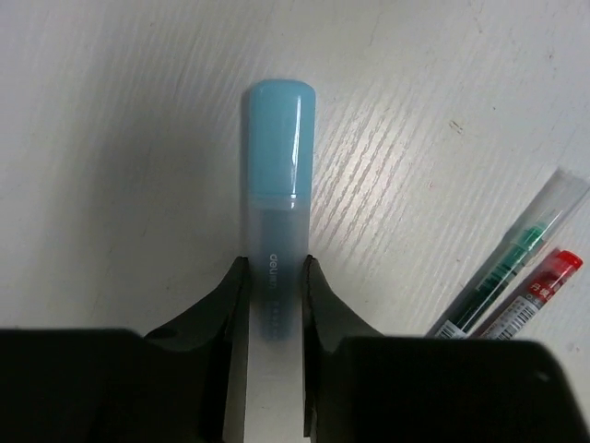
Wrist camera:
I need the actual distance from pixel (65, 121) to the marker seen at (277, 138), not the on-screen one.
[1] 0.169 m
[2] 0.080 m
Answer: [2]
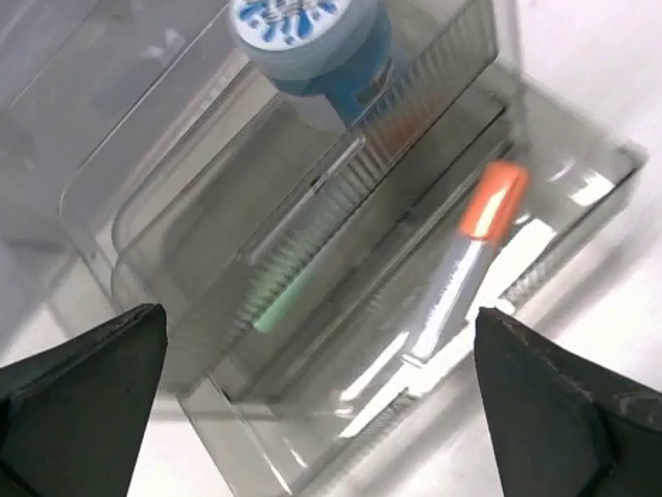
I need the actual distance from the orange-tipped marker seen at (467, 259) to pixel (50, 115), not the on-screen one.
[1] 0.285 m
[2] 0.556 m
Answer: [1]
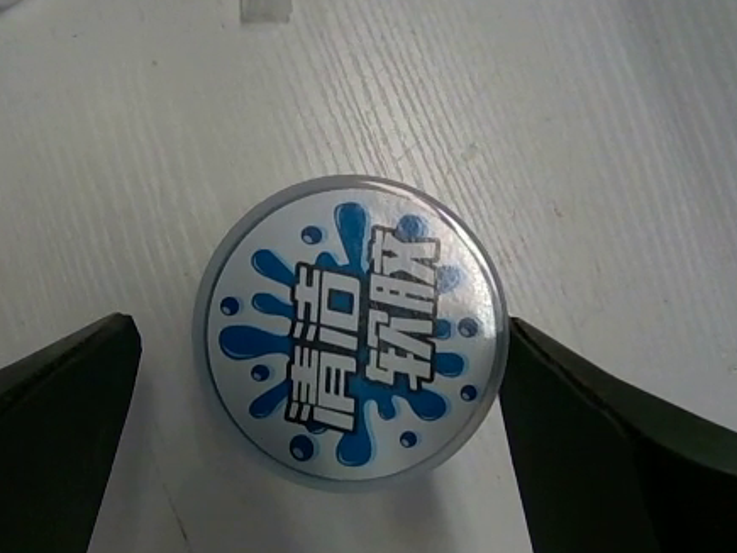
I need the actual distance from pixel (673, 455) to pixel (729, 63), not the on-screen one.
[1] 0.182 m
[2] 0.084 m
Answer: [1]
